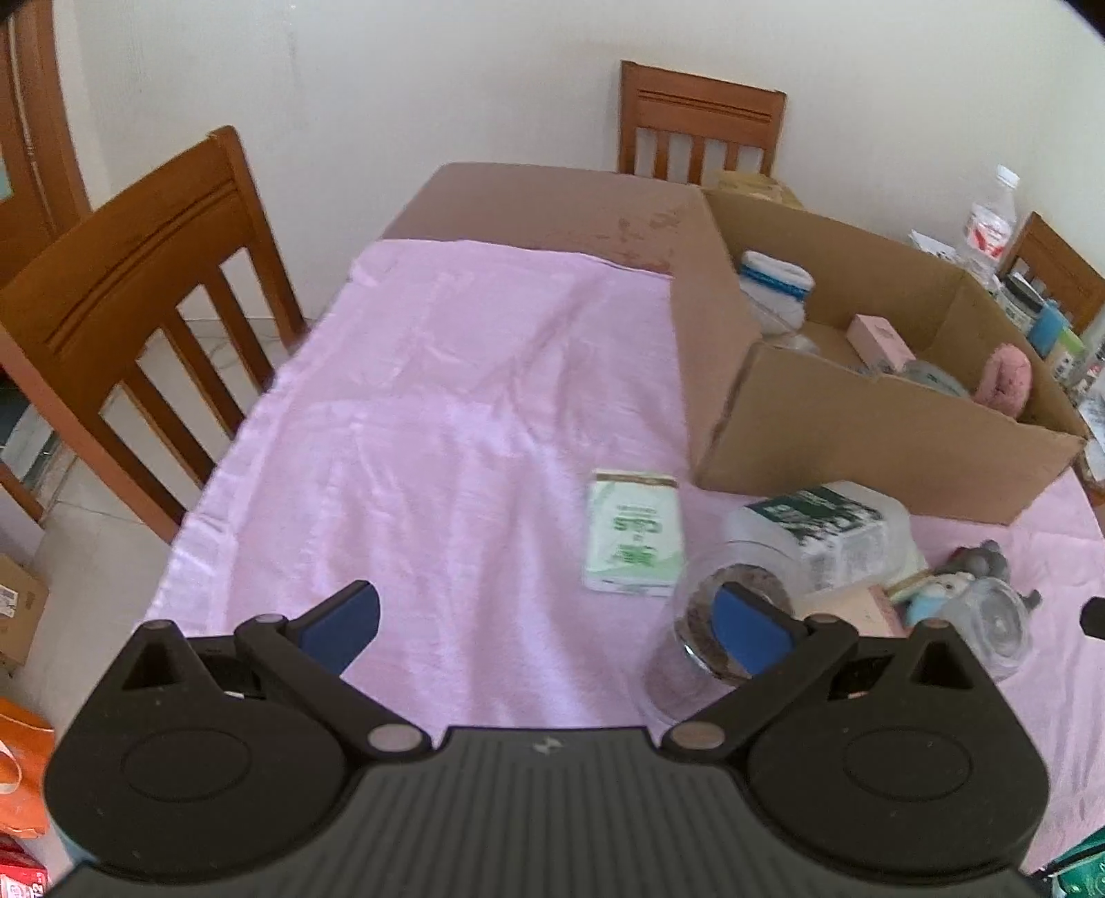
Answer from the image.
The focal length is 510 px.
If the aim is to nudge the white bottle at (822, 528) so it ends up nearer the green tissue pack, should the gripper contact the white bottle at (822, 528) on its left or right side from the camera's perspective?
Right.
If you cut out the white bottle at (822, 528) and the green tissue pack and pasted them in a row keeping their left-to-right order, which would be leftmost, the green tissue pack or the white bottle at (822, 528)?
The green tissue pack.
